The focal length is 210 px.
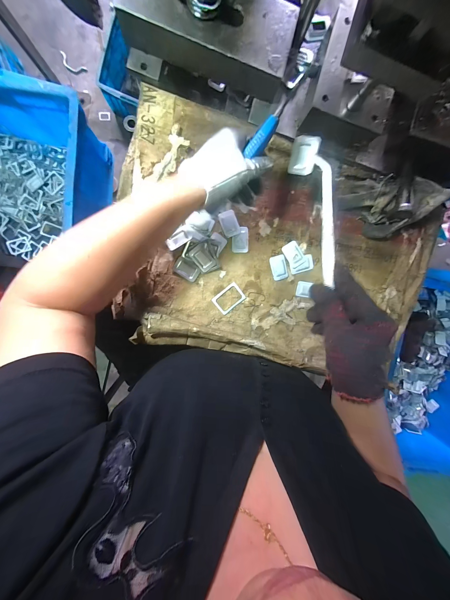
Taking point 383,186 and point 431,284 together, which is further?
point 431,284

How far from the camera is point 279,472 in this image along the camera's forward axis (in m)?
0.19

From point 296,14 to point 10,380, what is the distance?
1.578 ft

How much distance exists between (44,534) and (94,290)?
0.18 metres

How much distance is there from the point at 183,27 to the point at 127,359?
1.714 ft

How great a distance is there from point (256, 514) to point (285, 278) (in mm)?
292

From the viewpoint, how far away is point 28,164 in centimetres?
49.3

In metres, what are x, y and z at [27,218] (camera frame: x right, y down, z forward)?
(-0.484, -0.199, 0.508)

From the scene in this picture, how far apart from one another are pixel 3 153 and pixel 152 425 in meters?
0.70

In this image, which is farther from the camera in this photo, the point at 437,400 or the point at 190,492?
the point at 437,400

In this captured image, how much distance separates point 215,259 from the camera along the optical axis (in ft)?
1.07

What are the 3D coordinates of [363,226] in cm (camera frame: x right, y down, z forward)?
(23.3, -12.3, 34.8)

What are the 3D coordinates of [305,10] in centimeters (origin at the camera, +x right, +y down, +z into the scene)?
(9.9, -35.5, 25.4)

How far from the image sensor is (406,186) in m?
0.32

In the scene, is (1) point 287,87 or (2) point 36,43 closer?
(1) point 287,87

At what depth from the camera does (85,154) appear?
1.370 feet

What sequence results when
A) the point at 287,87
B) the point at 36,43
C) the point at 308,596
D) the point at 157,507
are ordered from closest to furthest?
the point at 308,596, the point at 157,507, the point at 287,87, the point at 36,43

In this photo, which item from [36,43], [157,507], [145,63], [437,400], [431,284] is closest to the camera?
[157,507]

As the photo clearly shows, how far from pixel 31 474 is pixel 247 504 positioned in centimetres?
15.1

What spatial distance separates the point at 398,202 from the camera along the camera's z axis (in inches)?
12.79

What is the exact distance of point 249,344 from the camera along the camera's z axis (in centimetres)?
32.7

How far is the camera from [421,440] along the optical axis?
664 millimetres

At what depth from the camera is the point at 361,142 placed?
0.975 ft
